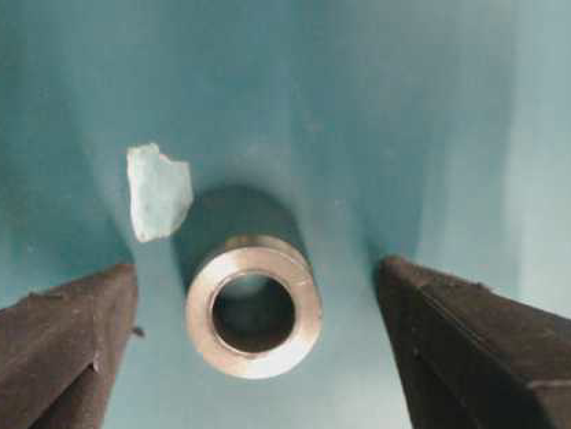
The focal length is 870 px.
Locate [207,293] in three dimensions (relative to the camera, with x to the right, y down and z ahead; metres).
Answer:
(-0.014, 0.014, 0.156)

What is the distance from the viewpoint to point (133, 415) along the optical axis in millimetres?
170

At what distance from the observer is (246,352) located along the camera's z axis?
16.0 centimetres

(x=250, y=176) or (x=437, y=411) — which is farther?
(x=250, y=176)

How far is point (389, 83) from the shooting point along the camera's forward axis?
6.14 inches

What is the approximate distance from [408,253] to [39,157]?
70mm

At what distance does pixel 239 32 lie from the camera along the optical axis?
153mm

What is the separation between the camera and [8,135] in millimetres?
155

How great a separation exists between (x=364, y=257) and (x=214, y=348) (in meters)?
0.033

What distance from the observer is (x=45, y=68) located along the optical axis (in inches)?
6.01

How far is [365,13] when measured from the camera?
15.3cm

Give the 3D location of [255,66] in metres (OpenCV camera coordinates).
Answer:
(-0.005, -0.026, 0.154)

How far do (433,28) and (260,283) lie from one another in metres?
0.056

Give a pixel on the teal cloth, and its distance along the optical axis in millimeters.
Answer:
(566,77), 157 millimeters

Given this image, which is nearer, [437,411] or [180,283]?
[437,411]

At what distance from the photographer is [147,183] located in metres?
0.159

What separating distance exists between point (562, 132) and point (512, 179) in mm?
12
